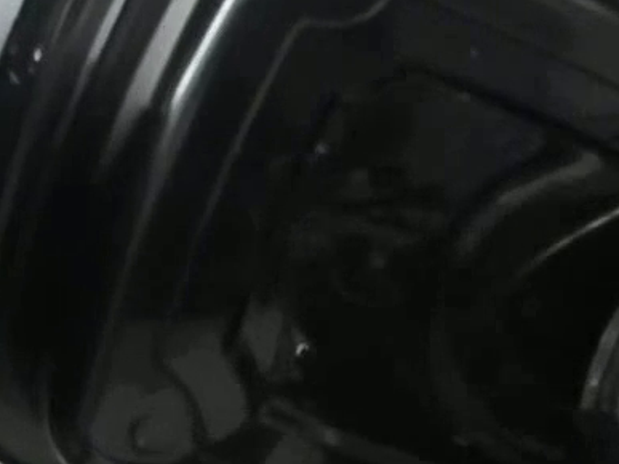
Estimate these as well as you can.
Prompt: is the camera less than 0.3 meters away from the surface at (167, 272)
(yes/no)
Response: Yes

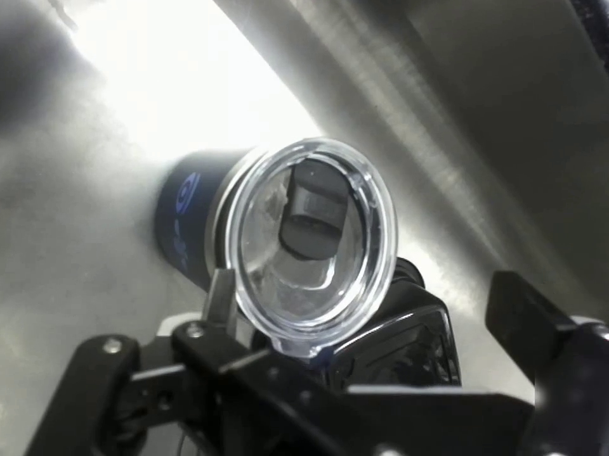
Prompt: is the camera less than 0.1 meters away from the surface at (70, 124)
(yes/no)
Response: No

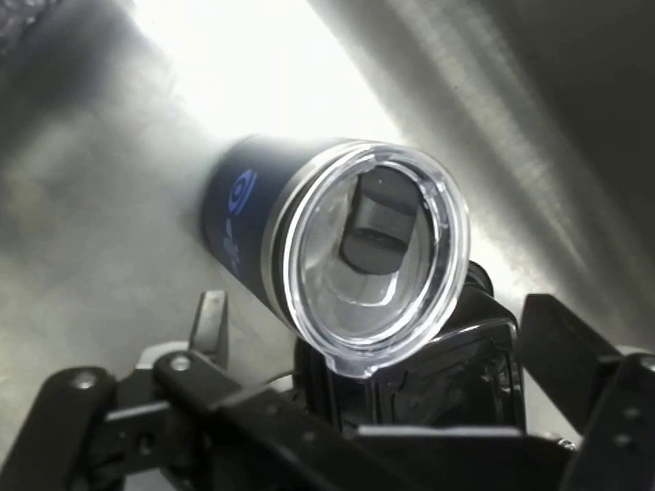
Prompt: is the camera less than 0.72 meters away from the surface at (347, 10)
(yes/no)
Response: Yes

